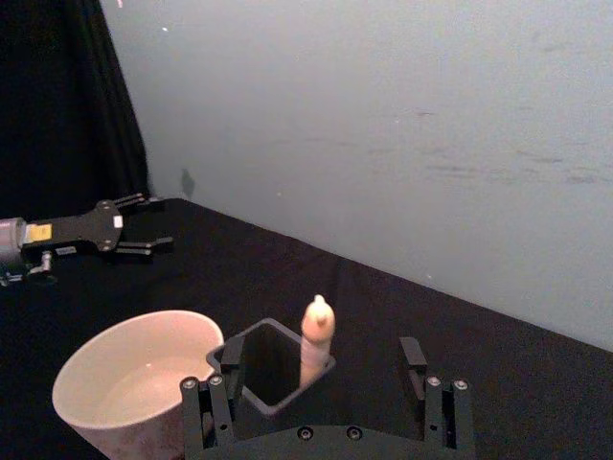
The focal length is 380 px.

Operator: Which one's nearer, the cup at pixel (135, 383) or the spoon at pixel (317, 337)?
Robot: the spoon
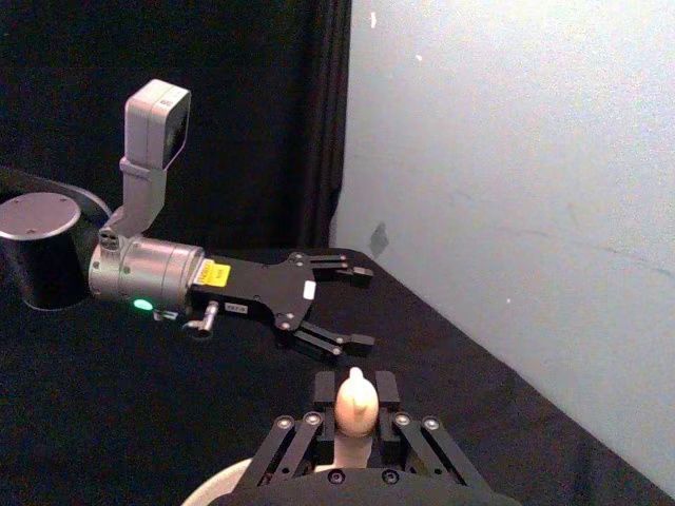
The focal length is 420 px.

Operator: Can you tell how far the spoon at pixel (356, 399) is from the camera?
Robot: around 14.3 cm
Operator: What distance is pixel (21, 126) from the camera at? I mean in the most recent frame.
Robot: around 69.1 cm
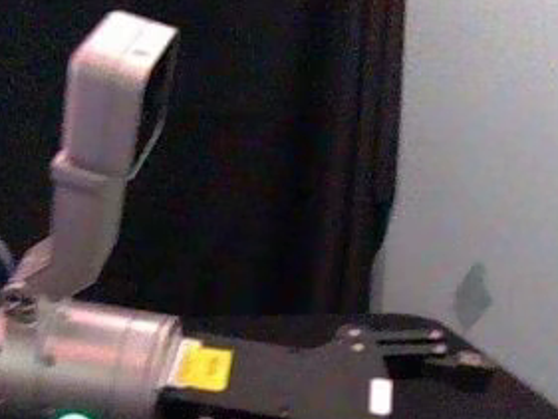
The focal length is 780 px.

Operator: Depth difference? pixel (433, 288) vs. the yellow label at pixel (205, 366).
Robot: around 53.5 cm
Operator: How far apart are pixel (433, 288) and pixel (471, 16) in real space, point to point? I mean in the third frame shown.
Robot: around 28.7 cm
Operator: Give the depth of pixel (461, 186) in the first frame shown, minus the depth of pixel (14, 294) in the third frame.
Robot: 10.8 cm
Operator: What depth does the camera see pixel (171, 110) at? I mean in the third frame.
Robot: around 90.8 cm
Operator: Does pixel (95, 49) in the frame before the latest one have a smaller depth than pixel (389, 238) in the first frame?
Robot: no
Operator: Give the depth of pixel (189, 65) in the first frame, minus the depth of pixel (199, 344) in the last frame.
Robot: 37.7 cm
